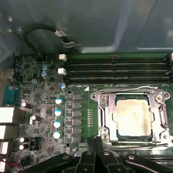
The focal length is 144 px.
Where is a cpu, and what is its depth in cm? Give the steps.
Pixel: (133, 118)
Edge pixels: (112, 117), (152, 117)
Apparent size = 152 − 112 = 40 px
Real size ≈ 4.8 cm
Depth = focal length × real size ÷ apparent size = 144 × 4.8 ÷ 40 = 17.3 cm
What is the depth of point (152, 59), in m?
0.196
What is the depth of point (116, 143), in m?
0.169
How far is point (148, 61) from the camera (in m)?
0.196
